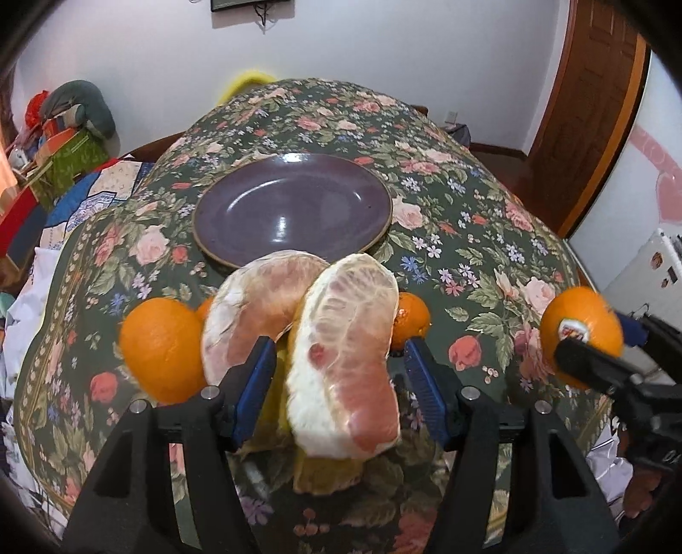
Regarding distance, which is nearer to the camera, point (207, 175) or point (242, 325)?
point (242, 325)

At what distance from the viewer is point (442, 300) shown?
19.5 cm

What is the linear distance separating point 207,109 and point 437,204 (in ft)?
4.772

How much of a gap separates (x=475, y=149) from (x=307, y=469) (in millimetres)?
2203

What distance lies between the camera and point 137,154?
0.658 m

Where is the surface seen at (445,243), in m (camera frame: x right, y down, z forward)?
(0.097, -0.029, 0.233)

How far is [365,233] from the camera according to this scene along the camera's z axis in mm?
224

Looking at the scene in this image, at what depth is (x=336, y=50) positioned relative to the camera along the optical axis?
1009mm

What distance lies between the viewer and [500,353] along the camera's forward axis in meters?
0.165

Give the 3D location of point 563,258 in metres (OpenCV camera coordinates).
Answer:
(0.311, -0.022, 0.270)

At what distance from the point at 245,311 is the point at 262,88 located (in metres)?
0.616

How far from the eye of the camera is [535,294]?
8.66 inches

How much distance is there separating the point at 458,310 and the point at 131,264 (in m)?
0.295

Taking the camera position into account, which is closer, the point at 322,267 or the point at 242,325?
the point at 242,325

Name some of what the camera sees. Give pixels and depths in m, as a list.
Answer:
- purple plate (293, 213): 0.252 m
- pomelo segments (341, 354): 0.112 m

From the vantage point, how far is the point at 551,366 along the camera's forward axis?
4.03 inches

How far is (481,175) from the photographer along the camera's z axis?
34.6cm

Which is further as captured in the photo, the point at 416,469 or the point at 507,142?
the point at 507,142
